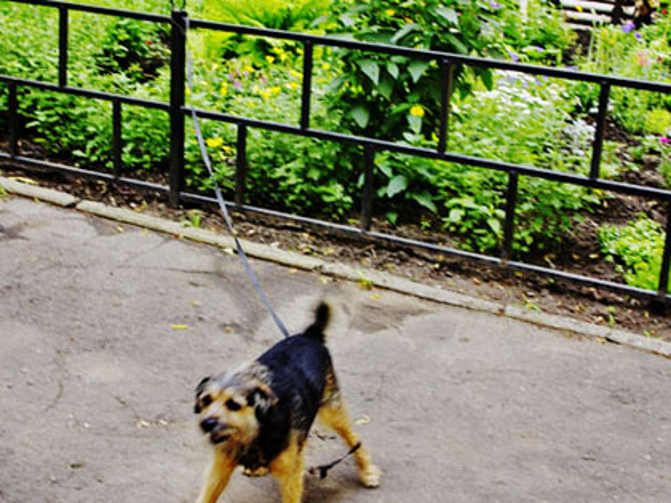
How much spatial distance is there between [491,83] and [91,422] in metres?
2.72

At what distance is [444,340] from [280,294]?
825mm

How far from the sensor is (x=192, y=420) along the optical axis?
425 cm

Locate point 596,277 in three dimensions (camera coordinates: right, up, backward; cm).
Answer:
(127, -12, -581)

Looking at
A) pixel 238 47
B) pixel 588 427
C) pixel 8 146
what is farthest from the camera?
pixel 238 47

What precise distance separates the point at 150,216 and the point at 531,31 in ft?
14.6

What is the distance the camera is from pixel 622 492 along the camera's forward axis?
4.03 meters

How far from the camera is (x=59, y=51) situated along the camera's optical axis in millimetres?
6256

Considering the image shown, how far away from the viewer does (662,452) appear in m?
4.31

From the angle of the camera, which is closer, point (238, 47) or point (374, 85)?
point (374, 85)

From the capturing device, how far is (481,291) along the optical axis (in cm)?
557

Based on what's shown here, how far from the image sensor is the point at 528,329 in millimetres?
5221

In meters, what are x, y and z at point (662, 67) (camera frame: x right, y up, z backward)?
(2.38, 1.34, -8.65)

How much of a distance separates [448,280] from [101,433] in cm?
212

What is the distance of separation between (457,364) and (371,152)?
1.36 metres

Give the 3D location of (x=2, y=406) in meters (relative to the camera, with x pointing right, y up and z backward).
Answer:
(-1.21, -0.56, -4.23)

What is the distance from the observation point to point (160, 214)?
6.17 meters

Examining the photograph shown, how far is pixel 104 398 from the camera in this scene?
4.36 m

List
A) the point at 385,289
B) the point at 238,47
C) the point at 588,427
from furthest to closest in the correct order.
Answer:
1. the point at 238,47
2. the point at 385,289
3. the point at 588,427

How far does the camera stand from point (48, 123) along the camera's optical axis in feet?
22.6

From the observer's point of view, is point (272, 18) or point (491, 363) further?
point (272, 18)

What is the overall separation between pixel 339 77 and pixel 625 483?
2.73m

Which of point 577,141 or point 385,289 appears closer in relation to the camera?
point 385,289
